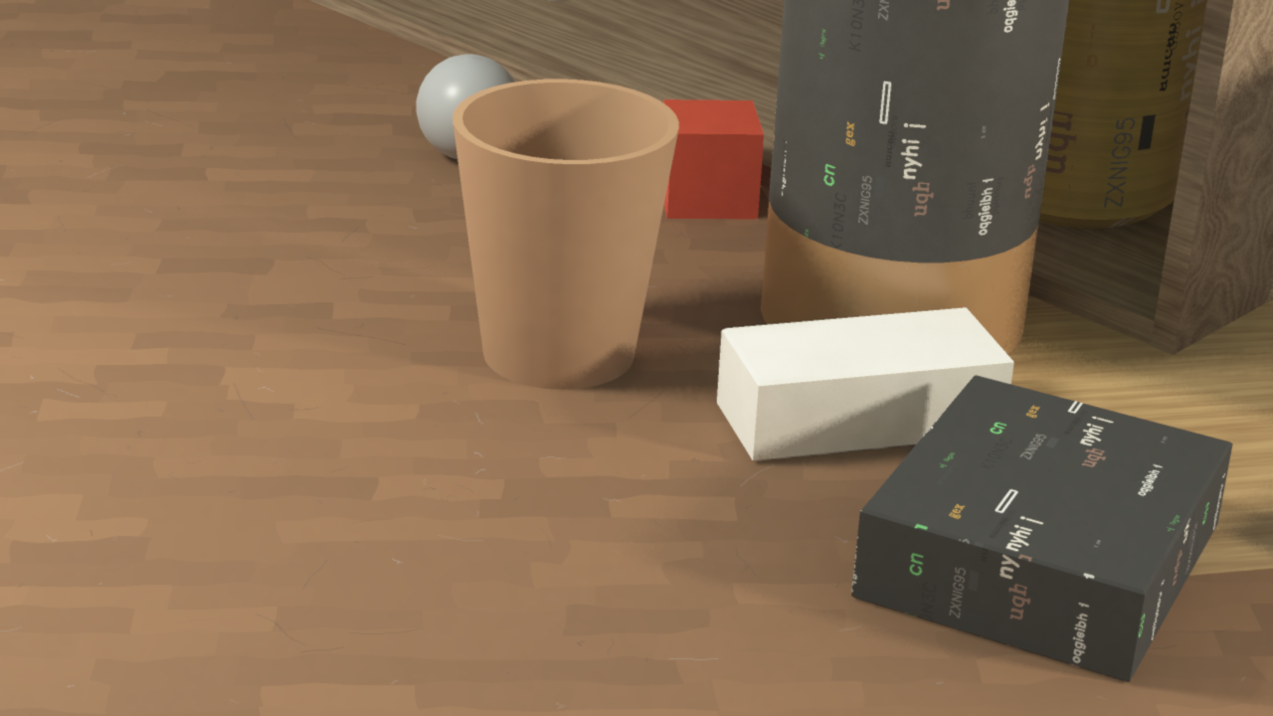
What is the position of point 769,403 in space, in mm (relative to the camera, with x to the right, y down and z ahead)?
(39, 13, 671)

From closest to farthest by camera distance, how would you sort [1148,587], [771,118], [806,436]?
[1148,587] → [806,436] → [771,118]

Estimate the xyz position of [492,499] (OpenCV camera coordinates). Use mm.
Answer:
(-41, 40, 655)

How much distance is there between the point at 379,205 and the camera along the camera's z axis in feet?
2.732

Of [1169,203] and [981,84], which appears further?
[1169,203]

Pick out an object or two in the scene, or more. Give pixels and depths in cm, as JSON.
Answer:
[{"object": "block", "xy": [715, 160], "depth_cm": 82.4}, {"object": "box", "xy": [1043, 525], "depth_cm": 60.1}]

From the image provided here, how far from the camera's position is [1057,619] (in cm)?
59.0

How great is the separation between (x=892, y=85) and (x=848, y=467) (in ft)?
0.379

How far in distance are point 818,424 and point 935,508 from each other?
0.260ft

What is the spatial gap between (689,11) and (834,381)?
372 mm

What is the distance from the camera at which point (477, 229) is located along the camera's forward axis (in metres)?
0.697

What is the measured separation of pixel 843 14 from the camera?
2.255ft

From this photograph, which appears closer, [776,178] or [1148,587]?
[1148,587]

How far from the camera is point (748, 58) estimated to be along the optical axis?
95.9cm

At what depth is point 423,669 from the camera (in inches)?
22.88

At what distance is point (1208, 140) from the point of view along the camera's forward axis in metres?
0.719

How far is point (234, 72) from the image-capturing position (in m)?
0.944

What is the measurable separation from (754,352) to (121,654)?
20.9cm
